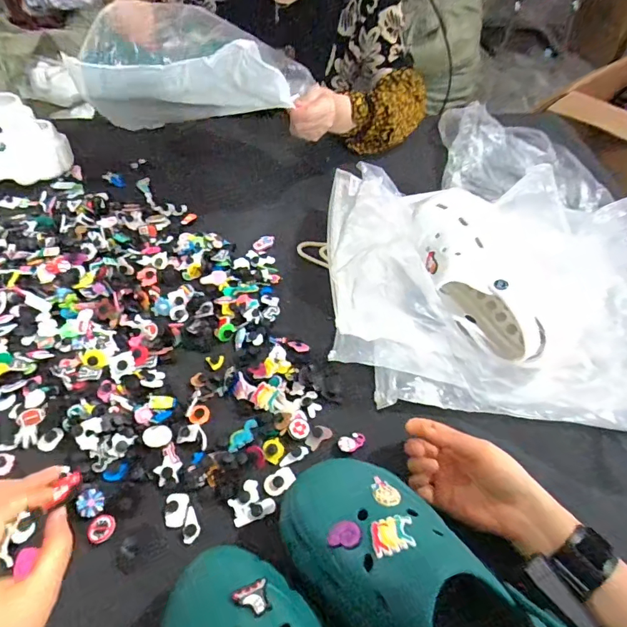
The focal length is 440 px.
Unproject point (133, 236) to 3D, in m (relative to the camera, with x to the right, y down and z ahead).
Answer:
(-0.269, -0.116, 0.659)

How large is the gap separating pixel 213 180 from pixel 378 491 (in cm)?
66.3

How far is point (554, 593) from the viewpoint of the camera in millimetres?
338

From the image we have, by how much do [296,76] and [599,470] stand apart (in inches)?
26.49

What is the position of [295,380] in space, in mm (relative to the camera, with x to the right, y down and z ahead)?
(-21, 78, 514)

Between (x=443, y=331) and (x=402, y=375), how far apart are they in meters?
0.07

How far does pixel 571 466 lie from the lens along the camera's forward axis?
478 millimetres

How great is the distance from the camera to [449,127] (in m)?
0.83

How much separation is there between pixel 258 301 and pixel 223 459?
21.5 centimetres

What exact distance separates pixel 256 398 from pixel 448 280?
26.0cm

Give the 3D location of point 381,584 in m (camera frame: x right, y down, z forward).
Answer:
(0.048, 0.188, 0.306)

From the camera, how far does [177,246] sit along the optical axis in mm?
654

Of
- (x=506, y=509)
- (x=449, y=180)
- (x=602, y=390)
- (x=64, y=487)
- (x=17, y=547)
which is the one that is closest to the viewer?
(x=17, y=547)

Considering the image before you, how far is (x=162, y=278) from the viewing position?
616mm

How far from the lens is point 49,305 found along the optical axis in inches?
22.49

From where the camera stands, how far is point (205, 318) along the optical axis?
22.40 inches

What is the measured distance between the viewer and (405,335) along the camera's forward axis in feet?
1.63

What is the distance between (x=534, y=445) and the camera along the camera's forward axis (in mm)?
493

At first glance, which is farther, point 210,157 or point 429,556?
point 210,157

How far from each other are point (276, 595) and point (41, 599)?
151 millimetres

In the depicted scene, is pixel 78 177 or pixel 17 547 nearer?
pixel 17 547

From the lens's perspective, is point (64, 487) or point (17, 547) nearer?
point (17, 547)

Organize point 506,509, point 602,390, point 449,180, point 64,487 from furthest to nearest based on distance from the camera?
point 449,180 → point 602,390 → point 506,509 → point 64,487
